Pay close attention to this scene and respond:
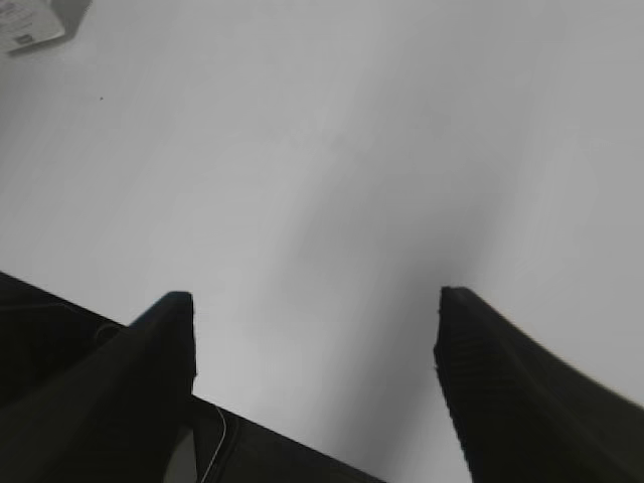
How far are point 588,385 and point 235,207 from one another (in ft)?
1.043

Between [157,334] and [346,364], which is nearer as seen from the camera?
[157,334]

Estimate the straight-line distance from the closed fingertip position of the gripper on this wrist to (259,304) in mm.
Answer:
253

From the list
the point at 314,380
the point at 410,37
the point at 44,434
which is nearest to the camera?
the point at 44,434

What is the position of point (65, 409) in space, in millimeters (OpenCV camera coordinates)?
(-38, 27, 72)

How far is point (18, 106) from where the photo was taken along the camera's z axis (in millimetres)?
375

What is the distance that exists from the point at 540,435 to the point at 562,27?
42.1 cm

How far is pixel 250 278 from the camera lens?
1.211ft

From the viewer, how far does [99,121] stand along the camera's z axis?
37.7 centimetres

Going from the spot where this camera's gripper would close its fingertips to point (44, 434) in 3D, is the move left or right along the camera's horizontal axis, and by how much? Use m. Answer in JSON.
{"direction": "left", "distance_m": 0.036}

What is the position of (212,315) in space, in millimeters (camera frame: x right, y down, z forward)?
(-82, 68, 365)

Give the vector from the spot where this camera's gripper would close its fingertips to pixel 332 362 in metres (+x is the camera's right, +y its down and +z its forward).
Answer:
(0.007, 0.078, 0.244)

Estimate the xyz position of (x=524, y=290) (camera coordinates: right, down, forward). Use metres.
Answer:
(0.153, 0.051, 0.379)

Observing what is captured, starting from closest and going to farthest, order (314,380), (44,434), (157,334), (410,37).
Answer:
(44,434)
(157,334)
(314,380)
(410,37)

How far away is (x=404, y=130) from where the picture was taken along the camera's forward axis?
39.0 centimetres

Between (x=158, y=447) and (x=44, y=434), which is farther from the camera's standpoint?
(x=158, y=447)

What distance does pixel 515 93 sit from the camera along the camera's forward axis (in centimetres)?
39.9

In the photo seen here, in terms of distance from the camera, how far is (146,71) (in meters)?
0.384

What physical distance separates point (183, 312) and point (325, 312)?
267 millimetres

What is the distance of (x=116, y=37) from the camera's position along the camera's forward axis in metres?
0.386

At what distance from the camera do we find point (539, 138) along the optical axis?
1.297ft

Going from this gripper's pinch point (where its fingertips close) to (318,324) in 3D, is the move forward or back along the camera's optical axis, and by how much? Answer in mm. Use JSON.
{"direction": "forward", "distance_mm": 247}

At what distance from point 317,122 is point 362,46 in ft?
0.238

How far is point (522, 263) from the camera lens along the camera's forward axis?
38.2 centimetres

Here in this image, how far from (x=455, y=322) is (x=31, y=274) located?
350 millimetres

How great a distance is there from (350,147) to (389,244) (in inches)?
3.20

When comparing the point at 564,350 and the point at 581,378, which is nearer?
the point at 581,378
